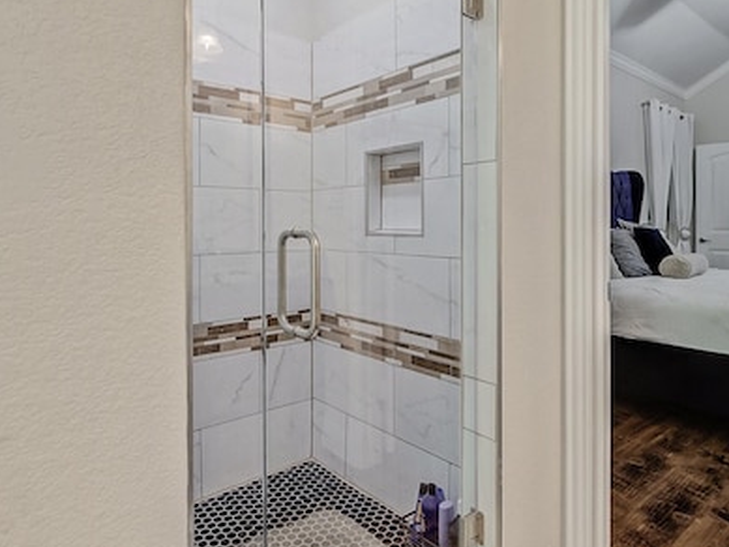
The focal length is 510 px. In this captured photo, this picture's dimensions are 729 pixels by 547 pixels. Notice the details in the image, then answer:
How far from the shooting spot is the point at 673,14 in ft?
14.0

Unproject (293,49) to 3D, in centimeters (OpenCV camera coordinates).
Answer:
(-31, -97, 206)

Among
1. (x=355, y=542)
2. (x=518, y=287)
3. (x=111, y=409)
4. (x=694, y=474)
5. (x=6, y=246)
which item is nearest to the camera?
(x=6, y=246)

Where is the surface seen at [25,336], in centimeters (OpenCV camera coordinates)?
(-47, 8, 68)

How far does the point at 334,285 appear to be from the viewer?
2.26 metres

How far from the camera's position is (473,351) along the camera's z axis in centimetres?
150

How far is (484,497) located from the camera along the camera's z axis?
151 cm

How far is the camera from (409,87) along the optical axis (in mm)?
1940

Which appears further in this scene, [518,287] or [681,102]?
[681,102]

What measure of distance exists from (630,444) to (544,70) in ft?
7.40

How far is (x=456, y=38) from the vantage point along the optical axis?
171 cm

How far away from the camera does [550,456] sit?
1.64 metres

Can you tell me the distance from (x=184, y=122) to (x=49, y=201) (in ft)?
0.77

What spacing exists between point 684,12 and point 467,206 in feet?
13.9

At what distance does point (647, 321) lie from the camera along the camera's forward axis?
3259 millimetres

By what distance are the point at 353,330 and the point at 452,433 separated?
627 mm

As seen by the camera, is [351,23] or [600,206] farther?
[351,23]

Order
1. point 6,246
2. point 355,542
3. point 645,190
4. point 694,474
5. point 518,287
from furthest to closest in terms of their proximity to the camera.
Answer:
1. point 645,190
2. point 694,474
3. point 355,542
4. point 518,287
5. point 6,246

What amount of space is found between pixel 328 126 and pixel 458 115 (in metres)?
0.65

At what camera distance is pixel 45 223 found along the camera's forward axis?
0.67 meters

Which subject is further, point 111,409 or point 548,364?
point 548,364

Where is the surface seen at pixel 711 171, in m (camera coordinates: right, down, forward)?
(3.85, -1.18, 5.87)

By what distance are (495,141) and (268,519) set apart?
156 centimetres
